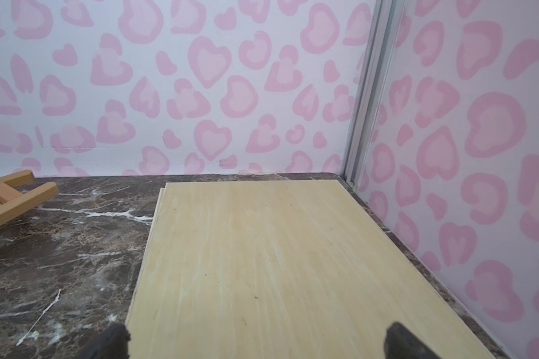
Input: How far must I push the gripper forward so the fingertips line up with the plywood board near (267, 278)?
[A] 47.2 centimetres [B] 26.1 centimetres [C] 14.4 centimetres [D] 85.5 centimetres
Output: C
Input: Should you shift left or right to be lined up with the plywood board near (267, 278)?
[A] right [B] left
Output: A
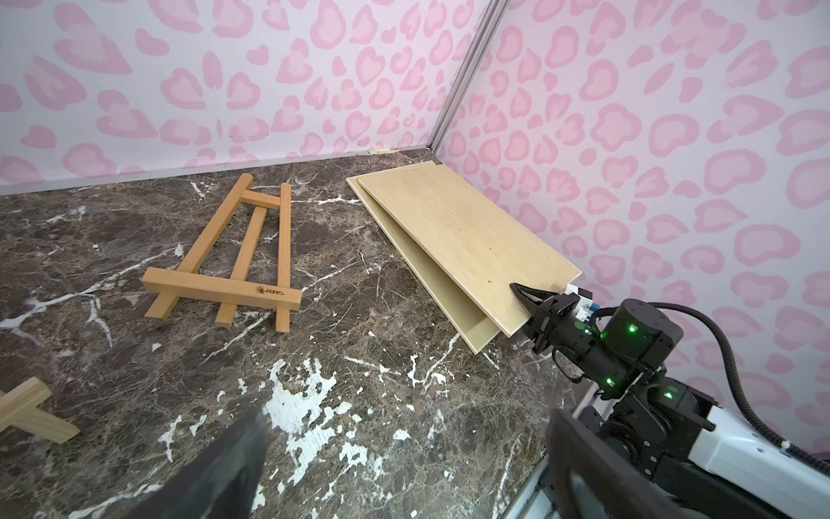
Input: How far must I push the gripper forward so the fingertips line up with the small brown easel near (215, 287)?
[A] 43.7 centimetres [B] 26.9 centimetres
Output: B
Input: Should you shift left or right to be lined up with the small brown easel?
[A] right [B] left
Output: B
